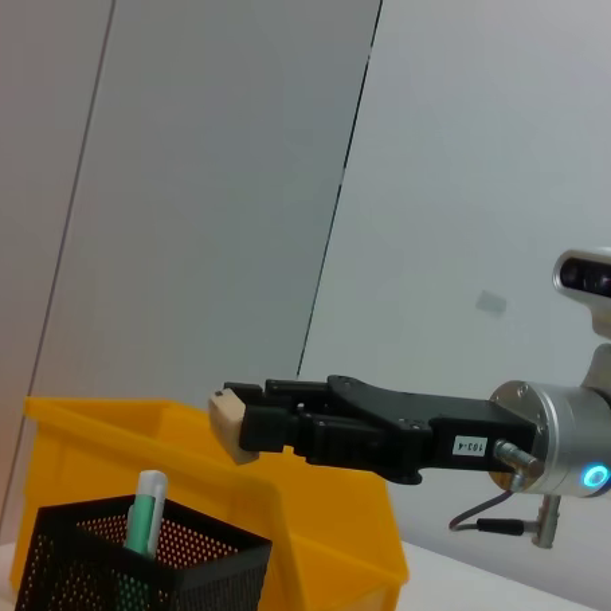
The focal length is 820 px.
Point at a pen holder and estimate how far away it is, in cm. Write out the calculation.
Location: (140, 586)
Opposite edges: (24, 570), (265, 570)
Apparent size = 265 − 24 = 241 px
Real size ≈ 9.7 cm
Distance from the camera = focal length × real size ÷ apparent size = 820 × 9.7 ÷ 241 = 33.0 cm
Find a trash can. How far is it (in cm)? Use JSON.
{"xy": [313, 539], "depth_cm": 54.6}
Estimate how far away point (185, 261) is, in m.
0.713
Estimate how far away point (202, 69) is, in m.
0.683
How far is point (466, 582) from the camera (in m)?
0.767
